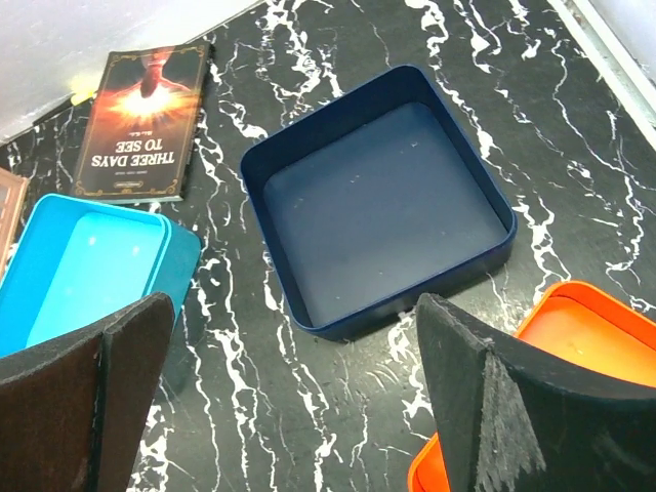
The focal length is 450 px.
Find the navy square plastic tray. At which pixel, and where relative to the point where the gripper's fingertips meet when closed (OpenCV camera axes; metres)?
[380, 206], offset (0.060, -0.055, 0.261)

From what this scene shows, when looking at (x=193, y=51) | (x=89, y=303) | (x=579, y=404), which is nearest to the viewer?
(x=579, y=404)

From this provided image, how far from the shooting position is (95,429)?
3.72 inches

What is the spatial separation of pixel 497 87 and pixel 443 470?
0.33 meters

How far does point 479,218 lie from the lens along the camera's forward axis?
0.38 meters

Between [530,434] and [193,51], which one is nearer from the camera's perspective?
[530,434]

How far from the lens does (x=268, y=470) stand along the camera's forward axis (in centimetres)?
36.9

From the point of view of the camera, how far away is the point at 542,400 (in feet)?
0.23

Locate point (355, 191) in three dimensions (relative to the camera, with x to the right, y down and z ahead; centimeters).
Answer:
(2.5, -5.2, 42.3)

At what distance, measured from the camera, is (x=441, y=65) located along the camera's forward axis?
440 mm

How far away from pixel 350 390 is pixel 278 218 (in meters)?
0.17

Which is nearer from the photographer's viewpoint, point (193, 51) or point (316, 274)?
point (316, 274)

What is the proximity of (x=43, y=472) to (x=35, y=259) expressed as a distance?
48.5 cm

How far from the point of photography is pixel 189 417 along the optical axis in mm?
405

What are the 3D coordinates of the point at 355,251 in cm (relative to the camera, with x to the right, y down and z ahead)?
(2.4, 0.5, 40.5)

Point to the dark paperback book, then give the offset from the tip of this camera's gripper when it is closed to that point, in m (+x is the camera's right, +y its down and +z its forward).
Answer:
[140, 119], offset (-0.213, -0.171, 0.378)

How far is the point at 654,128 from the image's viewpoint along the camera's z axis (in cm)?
36.6

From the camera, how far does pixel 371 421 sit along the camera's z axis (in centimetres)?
35.8

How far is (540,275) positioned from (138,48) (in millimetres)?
546
